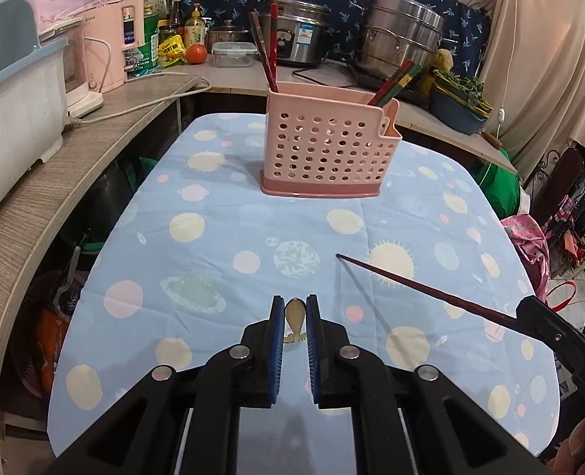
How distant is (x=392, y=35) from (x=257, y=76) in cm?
43.2

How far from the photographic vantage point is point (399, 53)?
1.924 ft

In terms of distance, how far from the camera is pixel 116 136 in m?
0.295

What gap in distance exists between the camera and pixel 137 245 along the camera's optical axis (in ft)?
0.863

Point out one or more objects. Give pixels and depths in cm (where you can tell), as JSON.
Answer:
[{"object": "pink kettle", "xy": [115, 46]}, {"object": "white tub", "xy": [6, 104]}, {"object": "blue tablecloth", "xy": [252, 224], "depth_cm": 30.9}, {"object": "gold flower-headed spoon", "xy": [295, 320], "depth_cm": 12.3}, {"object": "green bag", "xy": [498, 183], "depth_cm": 76.3}, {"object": "pink perforated utensil basket", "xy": [327, 153], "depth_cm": 30.9}]

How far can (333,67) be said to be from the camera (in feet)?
2.874

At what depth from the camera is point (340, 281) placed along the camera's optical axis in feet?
0.897

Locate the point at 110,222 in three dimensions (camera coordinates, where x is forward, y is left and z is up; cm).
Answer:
(46.2, 40.4, 3.3)

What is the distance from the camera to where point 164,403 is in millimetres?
53

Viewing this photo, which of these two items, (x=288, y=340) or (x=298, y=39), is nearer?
(x=288, y=340)

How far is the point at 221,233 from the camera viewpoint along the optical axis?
0.294 metres

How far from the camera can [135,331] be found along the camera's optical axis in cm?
20.1

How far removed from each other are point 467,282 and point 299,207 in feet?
0.851

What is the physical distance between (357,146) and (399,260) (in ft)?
0.508

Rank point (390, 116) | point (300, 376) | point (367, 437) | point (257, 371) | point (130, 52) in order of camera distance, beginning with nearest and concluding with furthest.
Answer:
1. point (367, 437)
2. point (257, 371)
3. point (300, 376)
4. point (390, 116)
5. point (130, 52)

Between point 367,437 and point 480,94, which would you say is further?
point 480,94

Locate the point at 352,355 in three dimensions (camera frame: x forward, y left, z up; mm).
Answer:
(74, -19, -38)

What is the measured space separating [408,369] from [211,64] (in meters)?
0.933
